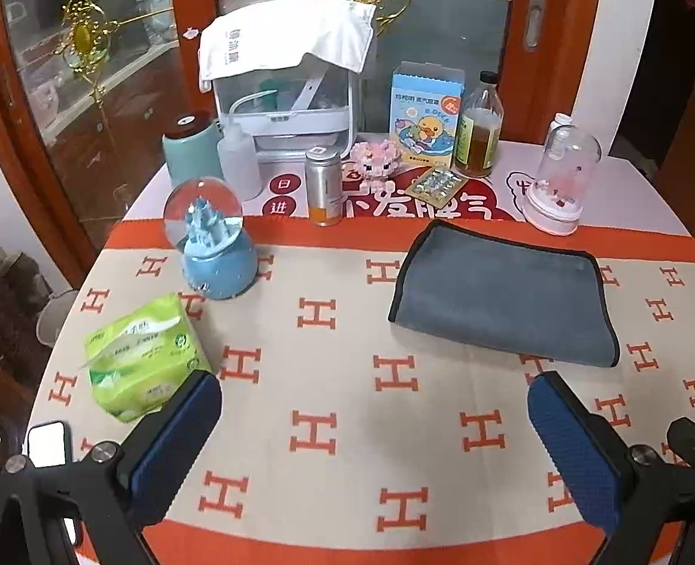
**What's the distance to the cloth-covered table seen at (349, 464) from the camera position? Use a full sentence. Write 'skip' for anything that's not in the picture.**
The cloth-covered table seen at (349, 464) is at a depth of 32.8 centimetres.

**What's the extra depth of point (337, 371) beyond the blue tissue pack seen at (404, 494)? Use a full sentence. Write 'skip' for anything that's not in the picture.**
skip

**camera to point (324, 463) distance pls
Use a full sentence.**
From the lens, point (324, 463) is about 32.8 centimetres away.

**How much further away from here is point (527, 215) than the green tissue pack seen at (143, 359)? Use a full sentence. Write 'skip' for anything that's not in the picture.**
The distance from the camera to point (527, 215) minus the distance to the green tissue pack seen at (143, 359) comes out to 21.7 centimetres.

